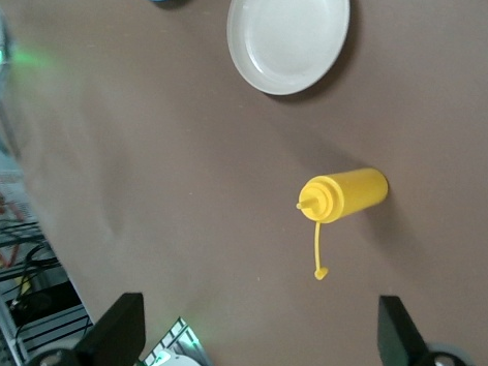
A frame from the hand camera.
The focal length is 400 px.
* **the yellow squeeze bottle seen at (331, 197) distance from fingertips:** 0.224 m
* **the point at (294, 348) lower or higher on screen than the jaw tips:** lower
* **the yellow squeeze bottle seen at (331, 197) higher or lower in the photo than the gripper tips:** higher
